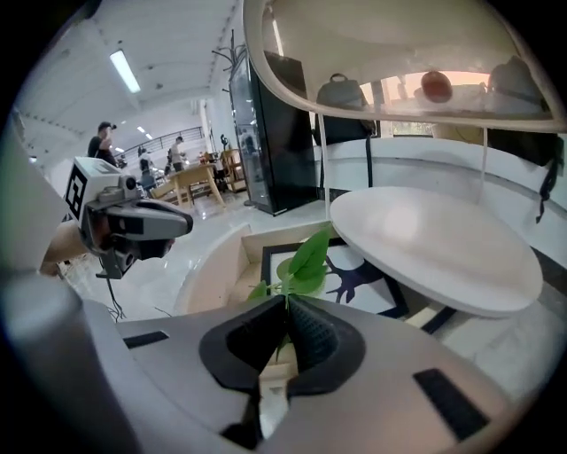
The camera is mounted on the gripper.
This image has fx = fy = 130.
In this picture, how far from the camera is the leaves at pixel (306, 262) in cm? 13.7
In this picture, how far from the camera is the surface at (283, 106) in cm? 65.1
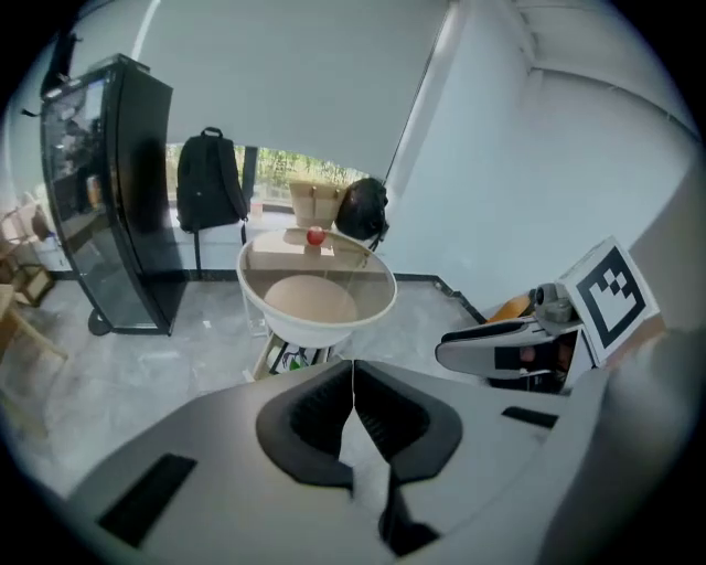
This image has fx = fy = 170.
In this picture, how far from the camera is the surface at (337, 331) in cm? 45.0
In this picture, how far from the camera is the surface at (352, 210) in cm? 97.0
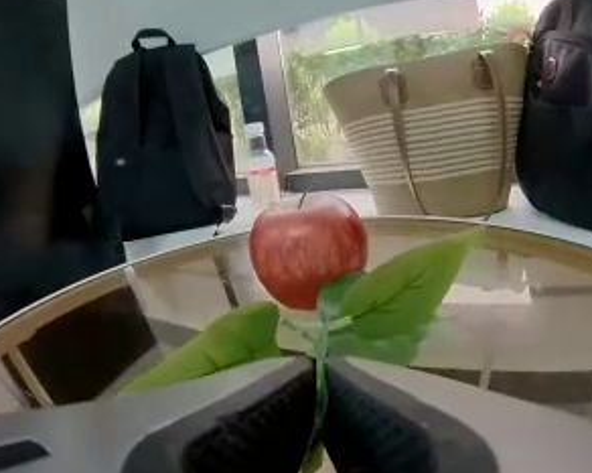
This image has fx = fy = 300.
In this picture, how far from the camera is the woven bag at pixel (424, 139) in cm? 44.6
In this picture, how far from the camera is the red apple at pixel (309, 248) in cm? 18.8
